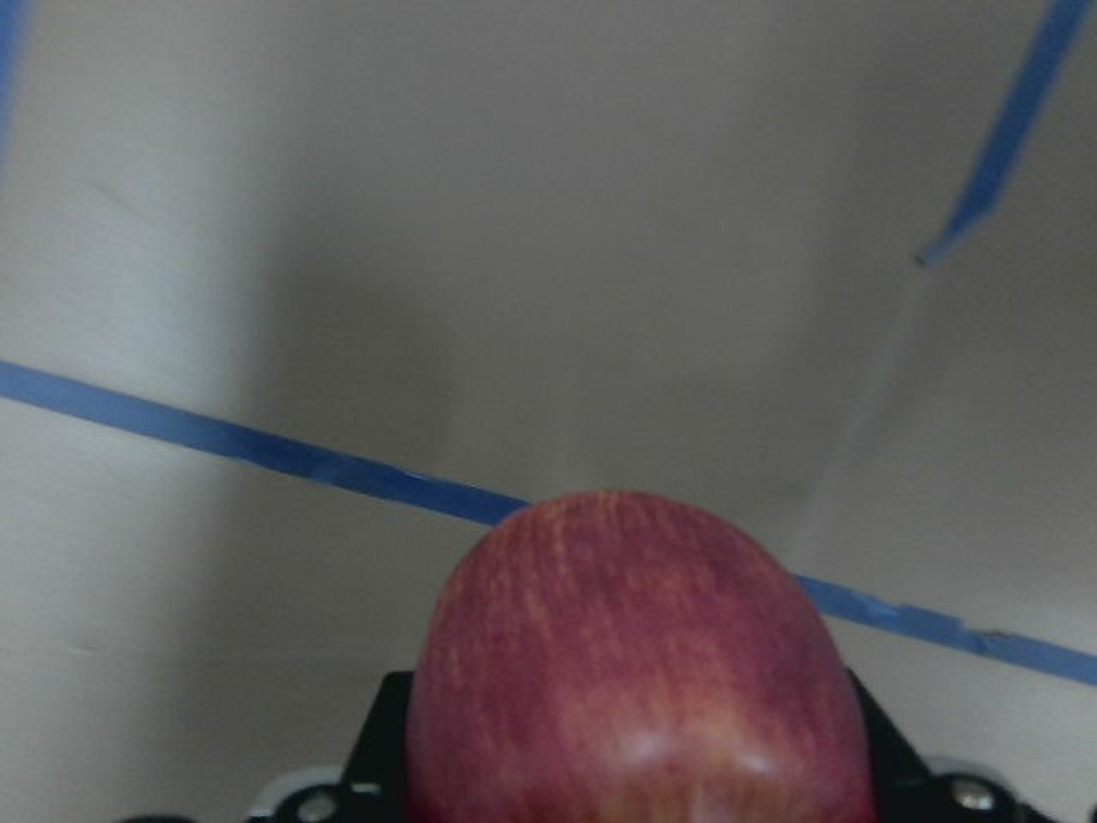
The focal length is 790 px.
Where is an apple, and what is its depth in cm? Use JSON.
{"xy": [626, 667], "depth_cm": 11.4}
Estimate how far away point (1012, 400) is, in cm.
22.6
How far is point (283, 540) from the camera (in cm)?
22.7
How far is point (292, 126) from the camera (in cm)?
19.8
